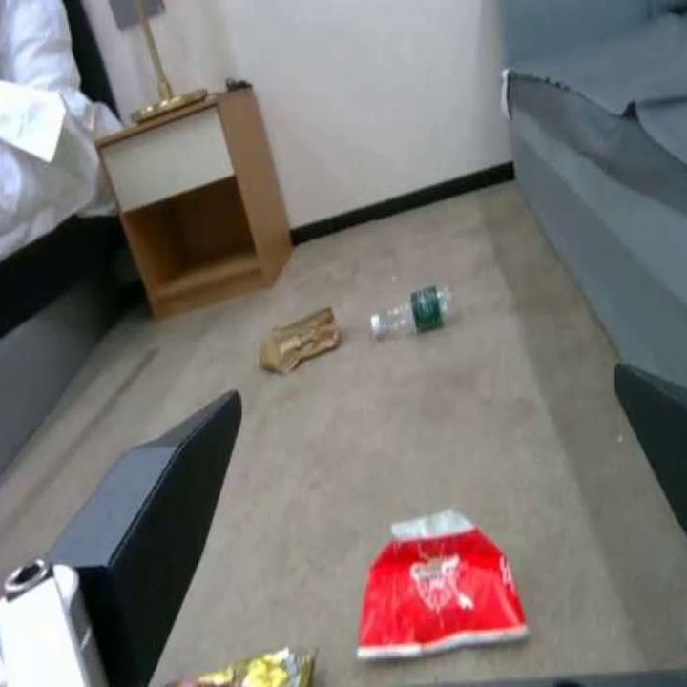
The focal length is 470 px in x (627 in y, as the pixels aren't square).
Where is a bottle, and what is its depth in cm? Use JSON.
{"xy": [426, 313], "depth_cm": 95.7}
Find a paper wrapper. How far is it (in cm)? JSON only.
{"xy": [314, 335], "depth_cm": 102.9}
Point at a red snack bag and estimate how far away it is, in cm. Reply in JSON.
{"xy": [441, 590], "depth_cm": 47.0}
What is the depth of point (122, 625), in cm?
7.3
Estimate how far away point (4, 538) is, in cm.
81.6
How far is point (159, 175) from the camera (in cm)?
135.0
